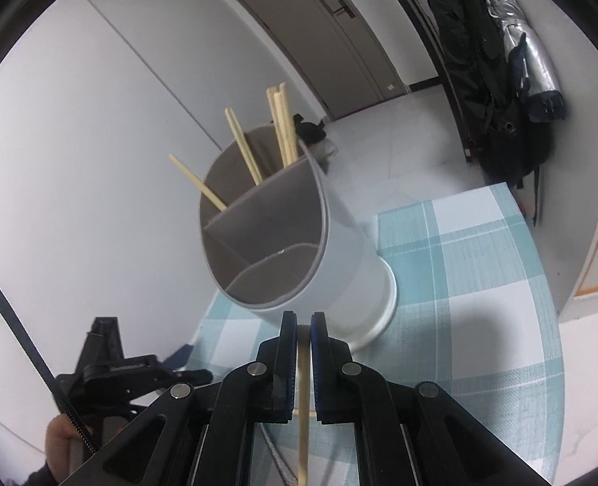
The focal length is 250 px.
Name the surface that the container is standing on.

It stands on a table covered with a teal and white checked cloth.

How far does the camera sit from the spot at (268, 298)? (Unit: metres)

0.161 meters.

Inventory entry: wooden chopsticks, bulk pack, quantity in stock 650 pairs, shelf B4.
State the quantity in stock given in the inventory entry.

The quantity in stock is 650 pairs.

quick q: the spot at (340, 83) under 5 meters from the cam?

Yes.

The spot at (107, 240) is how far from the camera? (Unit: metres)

0.769 meters.

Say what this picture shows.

A black gripper holds a thin wooden stick in front of a grey divided holder with several similar sticks in it, on a checked tablecloth.

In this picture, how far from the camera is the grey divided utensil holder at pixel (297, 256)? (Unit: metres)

0.151 meters.

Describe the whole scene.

A table with a teal and white checked cloth holds a grey divided container with a few light wooden sticks standing in it, while a black gripper grasps another stick in the foreground. At the left, a hand is beside another black device near a plain pale wall. A door is visible in the background, and dark and silvery items hang at the upper right.

